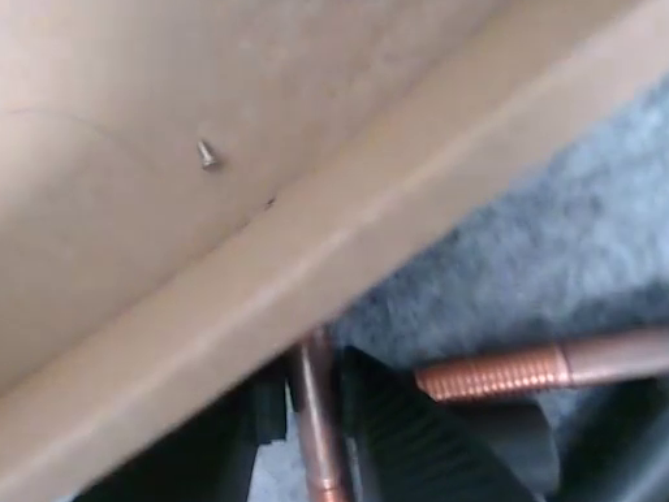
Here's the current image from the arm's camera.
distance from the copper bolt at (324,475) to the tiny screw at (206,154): 2.7 inches
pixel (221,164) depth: 4.4 inches
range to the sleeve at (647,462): 4.4 inches
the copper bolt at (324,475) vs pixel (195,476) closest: pixel (195,476)
